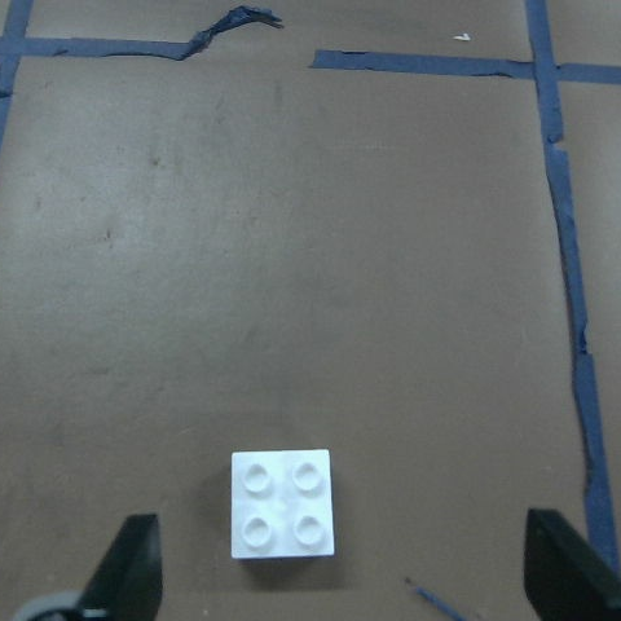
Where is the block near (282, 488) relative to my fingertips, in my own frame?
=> 0.6 inches to the left, 0.0 inches up, 1.1 inches forward
